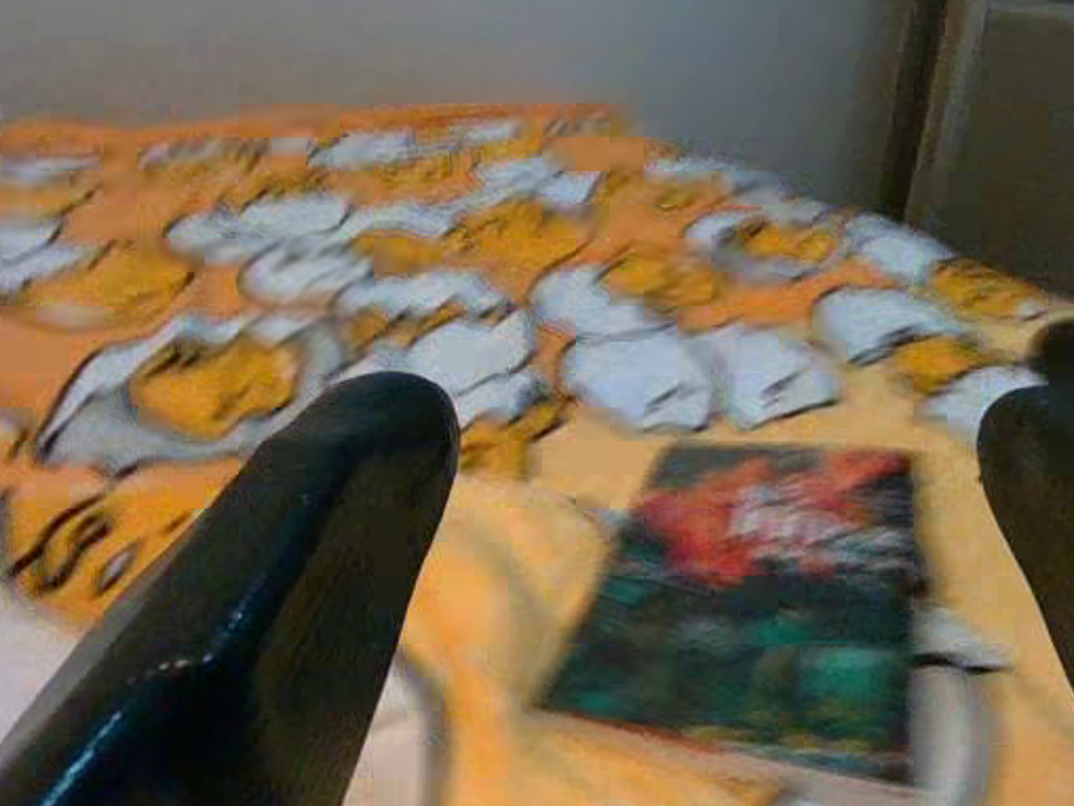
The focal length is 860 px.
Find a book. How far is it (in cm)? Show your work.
Position in the image: (739, 646)
Edges: (585, 614), (910, 630)
Size in the image = sqrt((910 - 585)^2 + (630 - 614)^2) = 325 px
Real size: about 13.4 cm
Distance from the camera = focal length * real size / size in the image = 860 * 13.4 / 325 = 35.5 cm
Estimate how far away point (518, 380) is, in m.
0.562
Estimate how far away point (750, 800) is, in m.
0.283
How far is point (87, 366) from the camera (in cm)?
54.5
